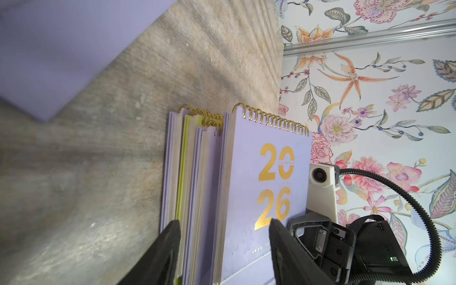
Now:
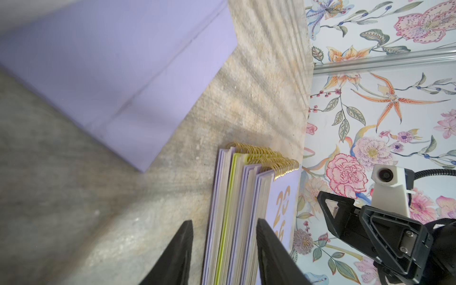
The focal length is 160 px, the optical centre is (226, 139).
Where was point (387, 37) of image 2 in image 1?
[348, 16]
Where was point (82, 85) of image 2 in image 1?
out of view
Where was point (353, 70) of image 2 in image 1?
[320, 51]
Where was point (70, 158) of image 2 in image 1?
out of view
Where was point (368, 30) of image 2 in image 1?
[331, 8]
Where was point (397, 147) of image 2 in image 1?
[357, 122]
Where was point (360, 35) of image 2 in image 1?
[325, 13]
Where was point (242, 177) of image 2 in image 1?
[195, 140]
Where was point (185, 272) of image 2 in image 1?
on the gripper
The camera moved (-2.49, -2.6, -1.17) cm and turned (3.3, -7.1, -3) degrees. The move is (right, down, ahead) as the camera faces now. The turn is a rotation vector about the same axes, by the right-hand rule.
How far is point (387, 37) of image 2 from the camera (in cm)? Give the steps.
Match in image 1: (348, 16)
Lens distortion: small, but non-square pixels can throw off triangulation
Depth: about 52.2 cm
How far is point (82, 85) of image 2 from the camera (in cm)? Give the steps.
Match in image 1: out of view, so can't triangulate
Depth: about 7.2 cm
